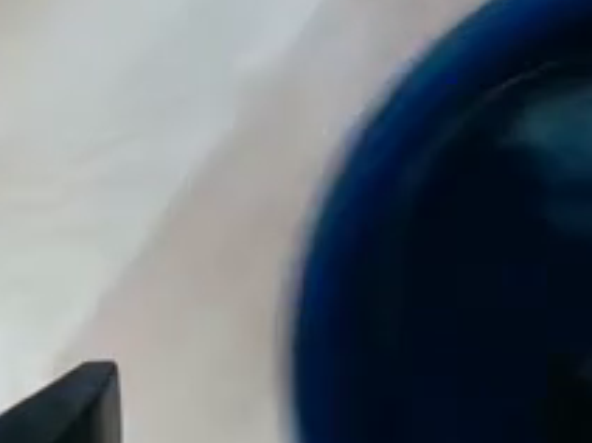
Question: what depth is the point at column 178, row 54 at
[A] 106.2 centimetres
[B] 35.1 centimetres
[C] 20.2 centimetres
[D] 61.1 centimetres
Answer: C

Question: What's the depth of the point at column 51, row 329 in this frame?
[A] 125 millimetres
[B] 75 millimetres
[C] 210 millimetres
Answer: C

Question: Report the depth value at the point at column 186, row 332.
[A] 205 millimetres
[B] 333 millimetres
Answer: A

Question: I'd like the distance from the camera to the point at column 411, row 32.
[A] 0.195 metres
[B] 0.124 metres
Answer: A

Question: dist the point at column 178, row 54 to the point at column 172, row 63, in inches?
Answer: 0.1 inches.

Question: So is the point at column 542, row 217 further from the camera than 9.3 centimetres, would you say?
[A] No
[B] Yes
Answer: B

